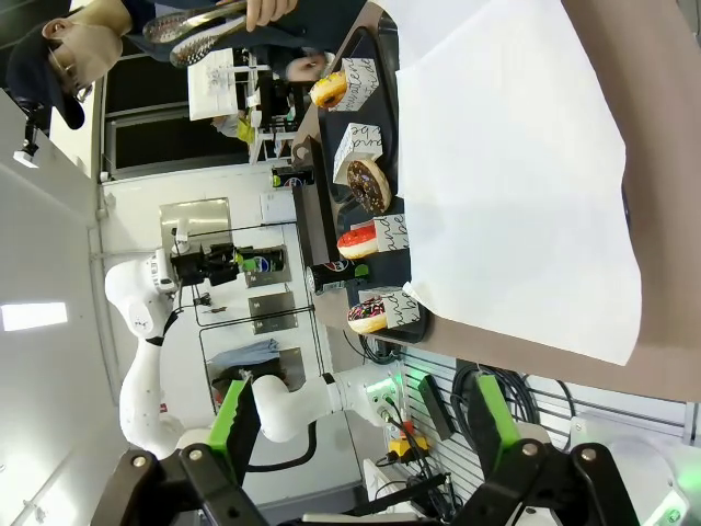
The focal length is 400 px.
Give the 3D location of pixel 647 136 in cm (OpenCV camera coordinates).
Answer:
(21.3, -9.6, 21.6)

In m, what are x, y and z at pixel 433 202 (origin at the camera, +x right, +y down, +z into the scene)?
(0.097, -0.081, 0.457)

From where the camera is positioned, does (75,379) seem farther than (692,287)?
Yes

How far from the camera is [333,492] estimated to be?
9.749 ft

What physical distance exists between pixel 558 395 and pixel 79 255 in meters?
2.843

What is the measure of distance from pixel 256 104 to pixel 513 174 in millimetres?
2116

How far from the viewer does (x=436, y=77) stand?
0.427 metres

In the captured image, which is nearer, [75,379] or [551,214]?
[551,214]

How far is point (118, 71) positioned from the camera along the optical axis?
9.874ft

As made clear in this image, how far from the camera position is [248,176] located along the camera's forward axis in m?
3.188

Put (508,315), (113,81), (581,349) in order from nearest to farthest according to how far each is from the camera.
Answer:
(581,349) < (508,315) < (113,81)

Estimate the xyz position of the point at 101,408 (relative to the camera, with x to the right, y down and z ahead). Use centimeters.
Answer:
(-174.2, 95.7, 226.5)

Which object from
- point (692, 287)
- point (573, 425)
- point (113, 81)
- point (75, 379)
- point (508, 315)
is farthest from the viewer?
point (113, 81)

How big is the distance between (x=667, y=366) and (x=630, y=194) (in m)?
0.133

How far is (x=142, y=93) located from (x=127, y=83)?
210mm

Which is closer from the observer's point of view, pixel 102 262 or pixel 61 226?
pixel 61 226

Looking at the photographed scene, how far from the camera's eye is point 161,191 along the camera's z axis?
2.946 metres

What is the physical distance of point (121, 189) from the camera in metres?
2.833

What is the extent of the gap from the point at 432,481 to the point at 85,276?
2663 mm

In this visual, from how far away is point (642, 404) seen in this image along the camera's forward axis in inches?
14.17

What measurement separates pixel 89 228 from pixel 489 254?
2944mm

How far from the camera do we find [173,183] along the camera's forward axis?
2985 millimetres

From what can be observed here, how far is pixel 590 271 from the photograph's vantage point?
26.7 cm
